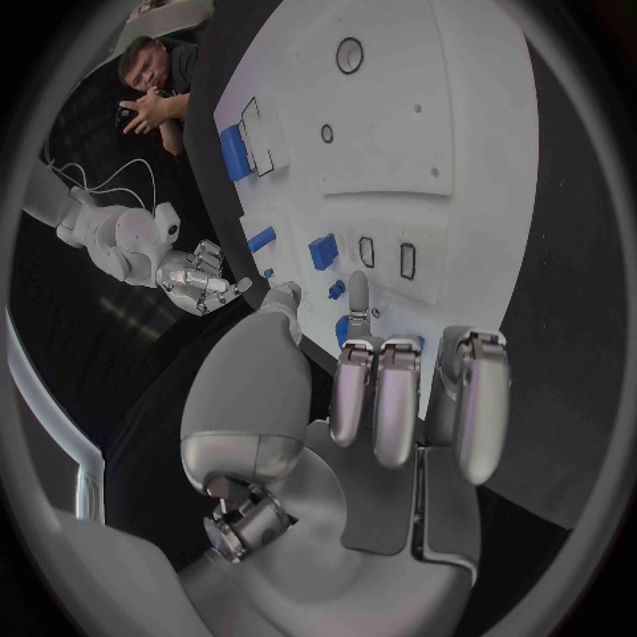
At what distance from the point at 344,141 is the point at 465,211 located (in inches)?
3.64

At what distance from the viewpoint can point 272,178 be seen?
0.202 metres

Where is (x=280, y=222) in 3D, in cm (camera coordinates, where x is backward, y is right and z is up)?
(-21.8, -5.3, 10.0)

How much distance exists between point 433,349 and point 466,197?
112 mm

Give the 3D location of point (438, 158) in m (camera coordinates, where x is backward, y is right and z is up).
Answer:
(-0.074, 0.066, 0.073)

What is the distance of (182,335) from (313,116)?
1254 millimetres

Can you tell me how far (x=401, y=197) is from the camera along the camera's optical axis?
11.0 centimetres

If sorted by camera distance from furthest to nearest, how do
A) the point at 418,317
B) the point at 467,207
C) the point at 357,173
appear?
the point at 418,317 → the point at 357,173 → the point at 467,207

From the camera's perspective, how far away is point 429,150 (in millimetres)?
75

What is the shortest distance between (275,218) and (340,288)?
0.115 meters

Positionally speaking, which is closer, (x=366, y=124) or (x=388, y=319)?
(x=366, y=124)

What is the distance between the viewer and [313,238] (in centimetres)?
20.4

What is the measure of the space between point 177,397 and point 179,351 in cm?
33.0

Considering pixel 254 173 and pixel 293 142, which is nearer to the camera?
pixel 293 142

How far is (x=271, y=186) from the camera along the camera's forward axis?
0.212m

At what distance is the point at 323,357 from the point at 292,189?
10.22 inches

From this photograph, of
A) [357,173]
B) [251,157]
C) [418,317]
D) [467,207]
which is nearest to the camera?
[467,207]

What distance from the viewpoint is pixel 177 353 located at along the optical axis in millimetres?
958

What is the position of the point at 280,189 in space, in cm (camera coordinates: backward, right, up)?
(-20.1, -5.1, 13.0)

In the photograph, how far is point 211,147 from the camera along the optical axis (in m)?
0.290

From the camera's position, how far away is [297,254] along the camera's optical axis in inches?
9.62

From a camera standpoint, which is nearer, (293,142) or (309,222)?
(293,142)

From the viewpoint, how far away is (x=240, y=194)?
11.06 inches
